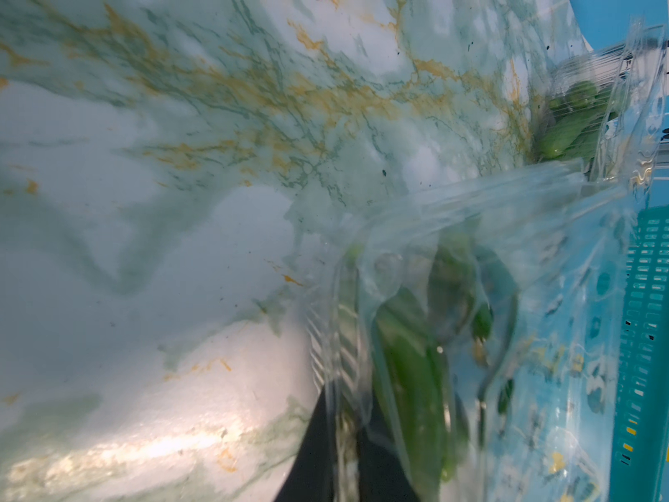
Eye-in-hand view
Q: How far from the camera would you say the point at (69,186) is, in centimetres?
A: 8.1 cm.
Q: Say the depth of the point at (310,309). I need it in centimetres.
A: 13.5 cm.
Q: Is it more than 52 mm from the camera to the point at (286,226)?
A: Yes.
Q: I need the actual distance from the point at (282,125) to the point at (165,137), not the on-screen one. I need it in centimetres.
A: 4.3 cm.
